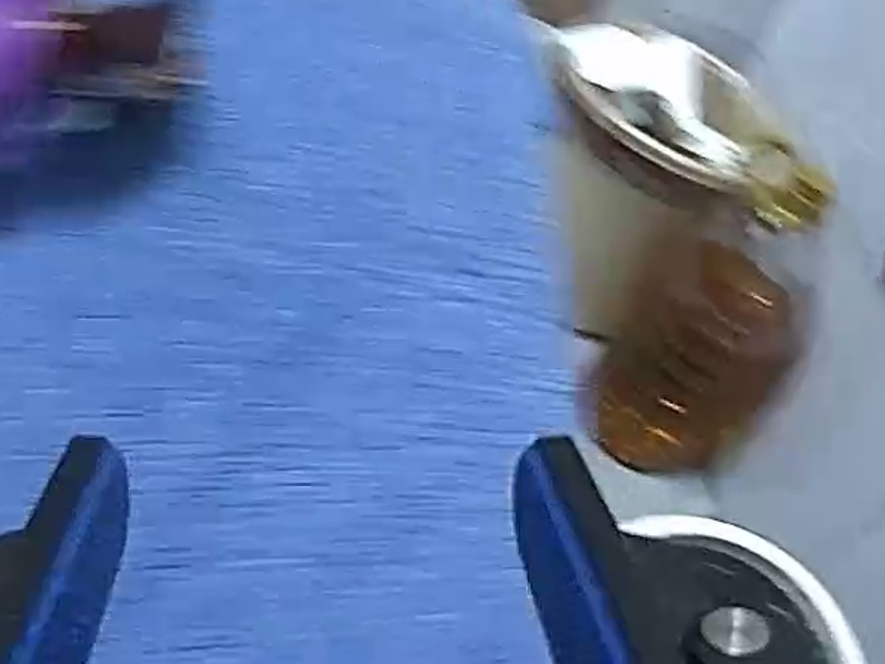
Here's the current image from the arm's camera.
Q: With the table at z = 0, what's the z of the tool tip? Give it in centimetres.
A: I'd estimate 11 cm.
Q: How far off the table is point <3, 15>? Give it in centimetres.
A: Its height is 7 cm.
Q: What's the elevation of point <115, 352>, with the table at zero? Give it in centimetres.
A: Its height is 0 cm.
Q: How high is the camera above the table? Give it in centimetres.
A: It's 22 cm up.
